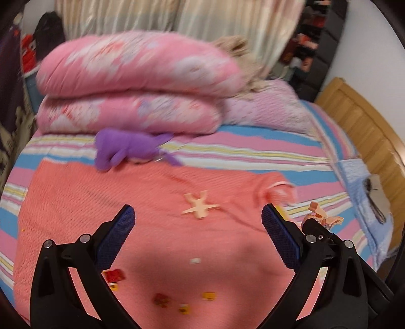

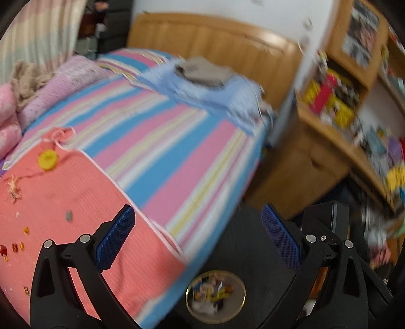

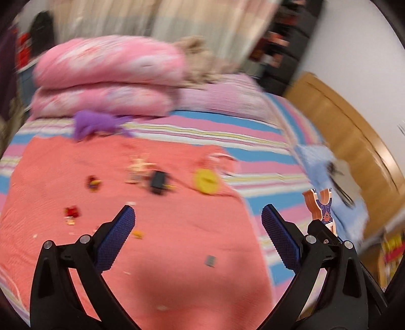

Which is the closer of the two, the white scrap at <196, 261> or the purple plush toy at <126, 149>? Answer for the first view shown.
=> the white scrap
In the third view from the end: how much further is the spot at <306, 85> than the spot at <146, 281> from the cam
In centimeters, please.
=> about 82.0 cm
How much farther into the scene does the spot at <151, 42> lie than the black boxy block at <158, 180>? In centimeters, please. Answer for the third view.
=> about 11.5 cm
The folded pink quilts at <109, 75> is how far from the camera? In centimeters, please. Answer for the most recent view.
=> about 42.7 cm
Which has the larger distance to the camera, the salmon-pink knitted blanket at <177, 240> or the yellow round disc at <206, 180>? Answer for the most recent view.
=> the yellow round disc
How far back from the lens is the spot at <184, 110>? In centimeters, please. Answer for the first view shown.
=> about 44.1 cm
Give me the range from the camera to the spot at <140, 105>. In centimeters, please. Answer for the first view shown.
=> about 39.8 cm
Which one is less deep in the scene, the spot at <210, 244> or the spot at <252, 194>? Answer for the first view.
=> the spot at <210, 244>
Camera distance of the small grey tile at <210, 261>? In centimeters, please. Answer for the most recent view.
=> about 32.1 cm
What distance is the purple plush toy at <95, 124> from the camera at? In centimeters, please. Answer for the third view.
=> about 42.7 cm
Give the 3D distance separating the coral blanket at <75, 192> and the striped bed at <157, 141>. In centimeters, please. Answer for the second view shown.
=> about 30.0 cm
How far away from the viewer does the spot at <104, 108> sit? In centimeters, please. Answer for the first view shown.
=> about 37.1 cm
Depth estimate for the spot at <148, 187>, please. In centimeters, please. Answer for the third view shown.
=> about 41.1 cm
